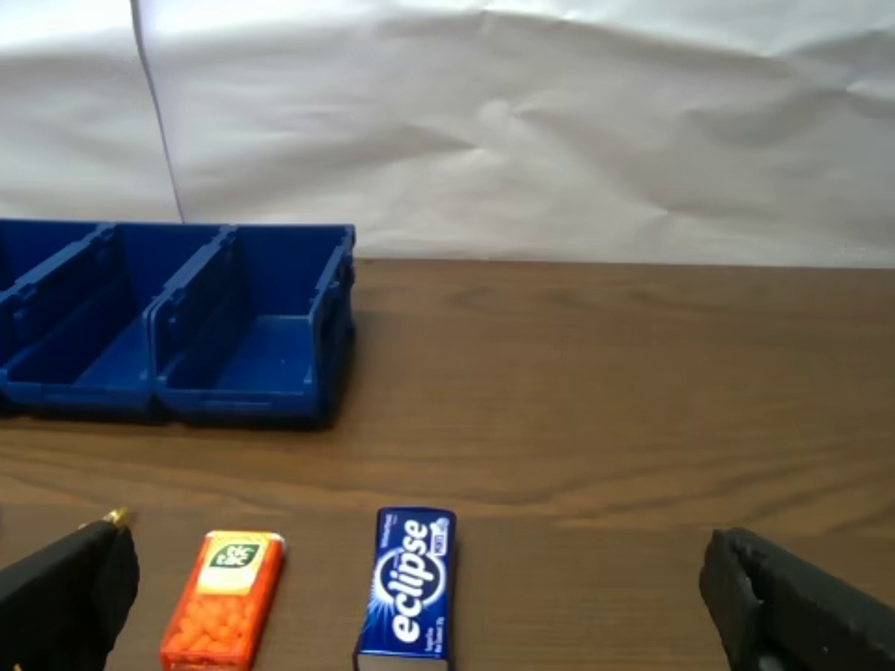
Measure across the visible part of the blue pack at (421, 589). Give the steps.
Real span: about 3.4 cm
Edge pixels: (370, 588), (452, 590)
Span in the image = sqrt((452 - 370)^2 + (590 - 588)^2) = 82 px
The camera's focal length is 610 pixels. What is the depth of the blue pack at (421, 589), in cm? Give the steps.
Distance from the camera = focal length * real span / span in the image = 610 * 3.4 / 82 = 25.3 cm
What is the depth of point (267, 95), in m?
0.54
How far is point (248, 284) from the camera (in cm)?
49.3
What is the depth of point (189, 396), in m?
0.37
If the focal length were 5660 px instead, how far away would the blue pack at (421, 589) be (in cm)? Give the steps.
Distance from the camera = focal length * real span / span in the image = 5660 * 3.4 / 82 = 234.7 cm
